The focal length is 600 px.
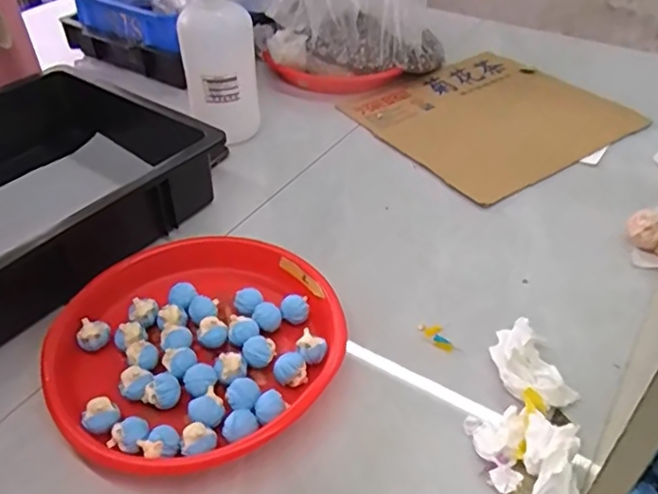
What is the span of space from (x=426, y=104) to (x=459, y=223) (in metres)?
0.28

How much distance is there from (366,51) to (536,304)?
1.655ft

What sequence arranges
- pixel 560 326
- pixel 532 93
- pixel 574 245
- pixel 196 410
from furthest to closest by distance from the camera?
pixel 532 93 > pixel 574 245 > pixel 560 326 > pixel 196 410

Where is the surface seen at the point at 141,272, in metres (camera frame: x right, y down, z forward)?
(-0.188, 0.025, 0.598)

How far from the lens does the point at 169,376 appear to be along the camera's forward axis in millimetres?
501

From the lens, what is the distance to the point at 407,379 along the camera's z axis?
1.696 feet

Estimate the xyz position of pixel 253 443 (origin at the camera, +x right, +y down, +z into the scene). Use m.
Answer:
(-0.056, 0.145, 0.442)

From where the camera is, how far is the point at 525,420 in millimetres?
467

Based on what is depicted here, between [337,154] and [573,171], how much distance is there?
0.30 m

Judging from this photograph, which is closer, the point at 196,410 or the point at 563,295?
the point at 196,410

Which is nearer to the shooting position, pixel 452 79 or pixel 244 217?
pixel 244 217

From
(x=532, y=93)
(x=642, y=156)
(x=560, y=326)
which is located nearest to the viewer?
(x=560, y=326)

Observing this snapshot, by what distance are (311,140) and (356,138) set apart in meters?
0.06

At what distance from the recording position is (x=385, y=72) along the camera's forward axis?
0.91 metres

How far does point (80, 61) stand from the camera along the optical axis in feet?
3.32

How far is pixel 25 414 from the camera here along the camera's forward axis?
495 mm

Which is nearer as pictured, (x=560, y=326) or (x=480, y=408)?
(x=480, y=408)

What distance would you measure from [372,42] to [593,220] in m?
0.44

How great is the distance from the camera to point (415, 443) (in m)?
0.48

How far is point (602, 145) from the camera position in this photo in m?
0.80

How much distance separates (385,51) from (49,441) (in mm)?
701

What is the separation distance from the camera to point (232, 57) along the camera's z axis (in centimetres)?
73.5

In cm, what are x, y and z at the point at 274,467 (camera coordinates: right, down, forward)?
(-4.3, 17.2, 46.4)
